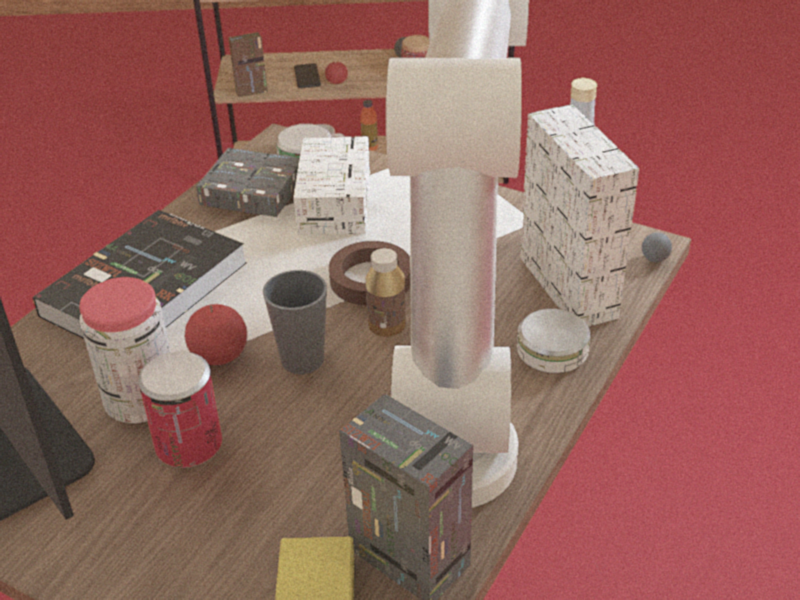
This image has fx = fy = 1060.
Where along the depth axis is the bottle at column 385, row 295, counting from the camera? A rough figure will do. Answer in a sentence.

Seen from the camera, the bottle at column 385, row 295 lies at a depth of 1.3 m.

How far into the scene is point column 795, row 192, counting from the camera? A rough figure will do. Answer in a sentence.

In this image, the depth of point column 795, row 192 is roughly 3.2 m.

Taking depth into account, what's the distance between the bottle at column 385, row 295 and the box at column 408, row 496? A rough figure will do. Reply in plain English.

Straight-line distance, the bottle at column 385, row 295 to the box at column 408, row 496: 0.4 m.

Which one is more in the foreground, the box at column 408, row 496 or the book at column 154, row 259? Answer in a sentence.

For the box at column 408, row 496 versus the book at column 154, row 259, closer to the camera is the box.

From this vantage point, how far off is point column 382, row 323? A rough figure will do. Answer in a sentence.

In camera coordinates, point column 382, row 323 has a depth of 1.3 m.

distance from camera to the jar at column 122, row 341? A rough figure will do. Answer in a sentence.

The distance between the lens and the jar at column 122, row 341 is 1.1 m.

